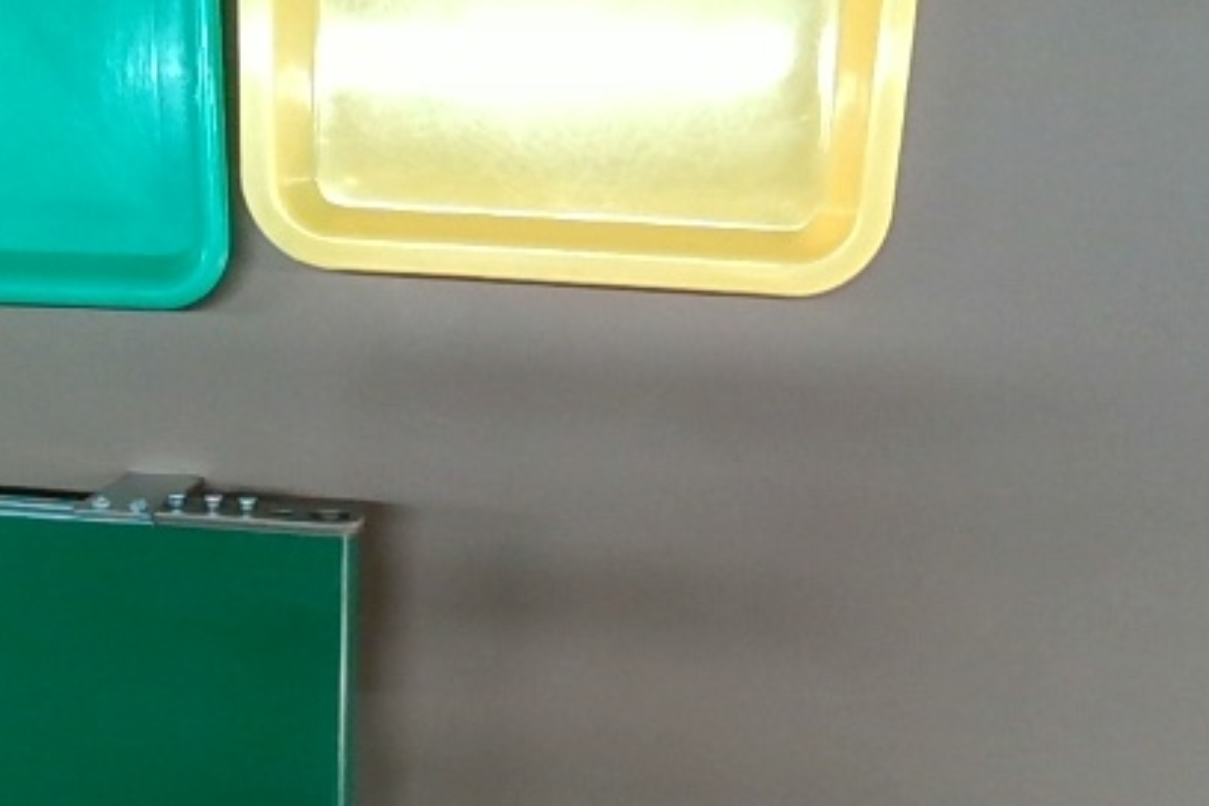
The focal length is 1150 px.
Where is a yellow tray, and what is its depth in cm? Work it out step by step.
Location: (582, 25)
Edges: (241, 34), (911, 34)
Span in the image = 911 - 241 = 670 px
Physical span ~ 26.5 cm
Depth = focal length * physical span / span in the image = 1150 * 26.5 / 670 = 45.5 cm
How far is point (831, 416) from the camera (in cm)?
51.4
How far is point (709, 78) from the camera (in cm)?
47.9
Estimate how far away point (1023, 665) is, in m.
0.543
